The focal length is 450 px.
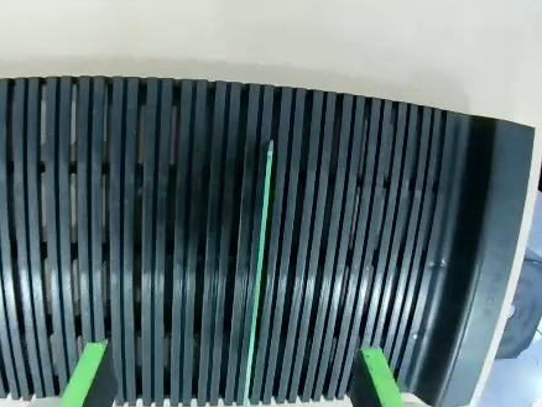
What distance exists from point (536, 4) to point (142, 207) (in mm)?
296

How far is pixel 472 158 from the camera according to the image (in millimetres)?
231

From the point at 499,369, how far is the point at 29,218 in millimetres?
1737

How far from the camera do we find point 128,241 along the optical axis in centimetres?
20.4

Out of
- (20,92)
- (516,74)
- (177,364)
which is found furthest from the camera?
(516,74)

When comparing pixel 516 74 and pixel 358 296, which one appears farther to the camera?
pixel 516 74

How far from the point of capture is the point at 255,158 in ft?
0.689

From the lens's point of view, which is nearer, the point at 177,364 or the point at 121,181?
the point at 121,181

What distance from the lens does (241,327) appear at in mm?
229

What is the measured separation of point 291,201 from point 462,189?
10.1 cm

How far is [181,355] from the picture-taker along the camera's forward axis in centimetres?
22.7

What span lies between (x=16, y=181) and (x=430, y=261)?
0.738 feet

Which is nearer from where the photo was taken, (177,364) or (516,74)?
(177,364)

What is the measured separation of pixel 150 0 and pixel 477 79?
0.199 m

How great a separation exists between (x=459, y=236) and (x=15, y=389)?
27.0 cm

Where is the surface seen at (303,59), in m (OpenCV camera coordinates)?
(0.018, -0.077, 0.228)

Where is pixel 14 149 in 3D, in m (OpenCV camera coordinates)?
(-0.119, -0.027, 0.182)

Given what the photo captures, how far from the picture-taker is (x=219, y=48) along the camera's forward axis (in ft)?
0.711

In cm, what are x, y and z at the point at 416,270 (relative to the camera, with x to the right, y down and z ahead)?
(8.4, 3.7, 24.4)

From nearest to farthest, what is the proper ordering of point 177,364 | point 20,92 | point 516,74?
point 20,92 < point 177,364 < point 516,74

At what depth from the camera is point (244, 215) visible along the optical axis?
0.214 meters

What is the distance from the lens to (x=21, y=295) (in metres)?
0.197

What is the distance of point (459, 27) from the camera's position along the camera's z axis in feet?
0.802
